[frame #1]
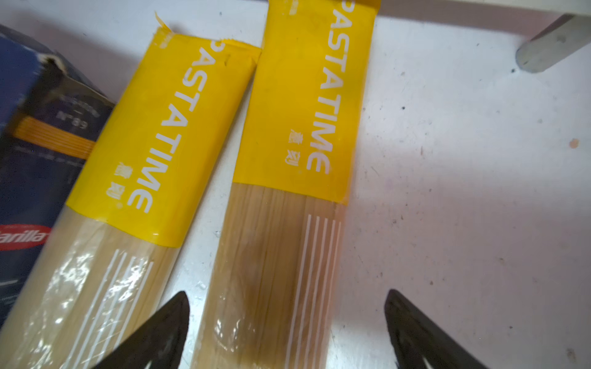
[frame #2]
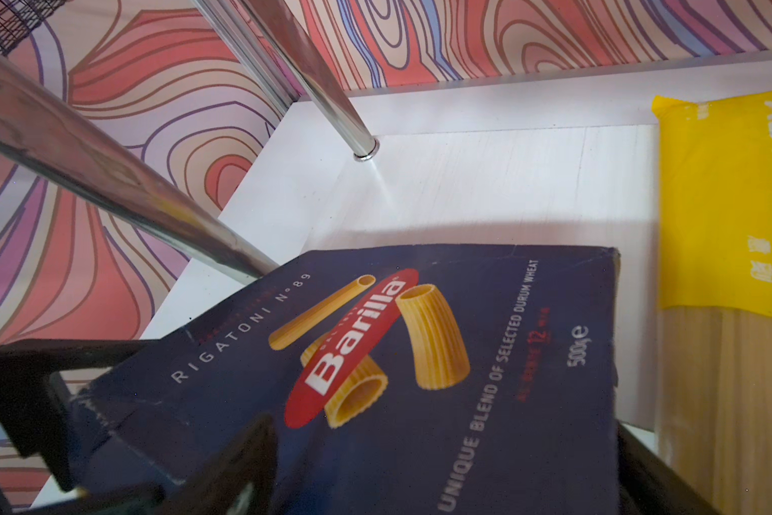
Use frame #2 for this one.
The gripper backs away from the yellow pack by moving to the left.
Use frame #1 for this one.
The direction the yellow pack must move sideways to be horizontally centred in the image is right.
